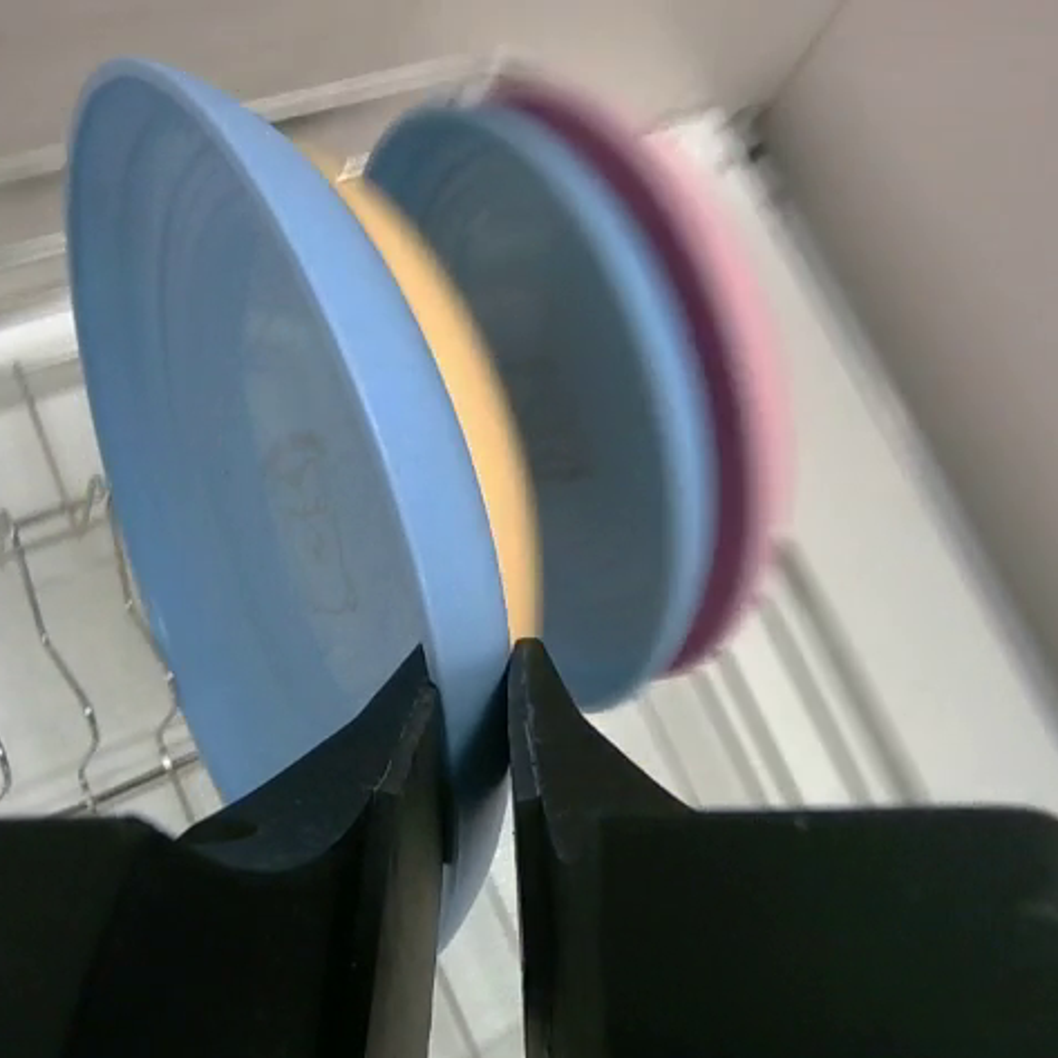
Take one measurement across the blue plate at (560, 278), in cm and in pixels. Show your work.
True size ~ 16.2 cm
Edge pixels: (474, 111), (678, 648)
Size in the image = sqrt((678 - 474)**2 + (648 - 111)**2) = 574 px
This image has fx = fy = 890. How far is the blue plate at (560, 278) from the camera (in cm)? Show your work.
Depth = focal length * true size / size in the image = 890 * 16.2 / 574 = 25.1 cm
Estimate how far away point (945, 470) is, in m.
0.506
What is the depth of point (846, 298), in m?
0.521
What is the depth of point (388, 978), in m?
0.079
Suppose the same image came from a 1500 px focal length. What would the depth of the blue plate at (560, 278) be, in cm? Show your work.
Depth = focal length * true size / size in the image = 1500 * 16.2 / 574 = 42.3 cm
